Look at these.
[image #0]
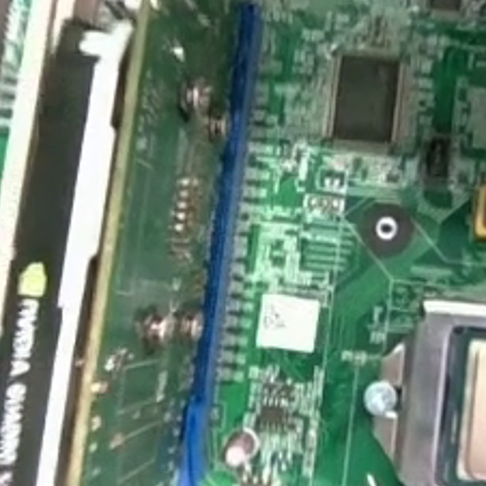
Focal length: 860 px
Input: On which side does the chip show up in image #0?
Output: right
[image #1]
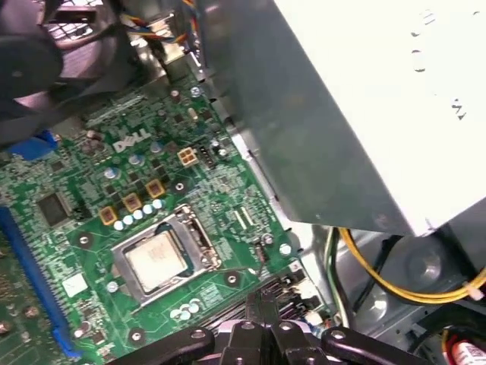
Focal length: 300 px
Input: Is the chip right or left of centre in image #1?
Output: left
